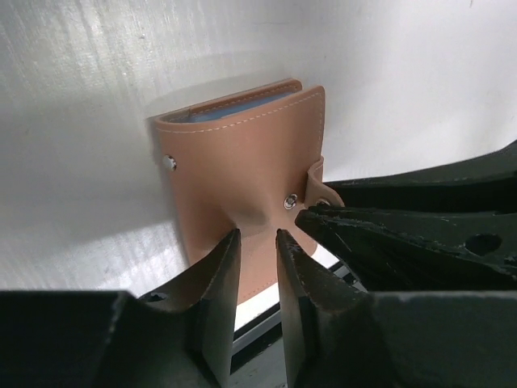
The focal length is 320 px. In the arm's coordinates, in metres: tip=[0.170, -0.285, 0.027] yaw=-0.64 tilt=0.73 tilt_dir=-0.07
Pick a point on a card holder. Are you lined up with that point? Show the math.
Card holder: at (239, 151)
Where the gripper would land, going straight down: (250, 229)
Error right in the picture: about -0.005 m
Error up in the picture: about 0.042 m
Picture right, in the arm's axes = (cos(yaw), sin(yaw)) = (cos(-0.64), sin(-0.64)) = (0.802, -0.597)
Picture up, in the arm's axes = (-sin(yaw), cos(yaw)) = (0.597, 0.802)
Move = error right * picture right + error up * picture up = -0.005 * (0.802, -0.597) + 0.042 * (0.597, 0.802) = (0.021, 0.037) m
Target = tip + move = (0.170, -0.285) + (0.021, 0.037) = (0.191, -0.248) m
Length of the move = sqrt(0.021^2 + 0.037^2) = 0.043 m
Lined up (within 0.02 m)? 0.043 >= 0.02, so no
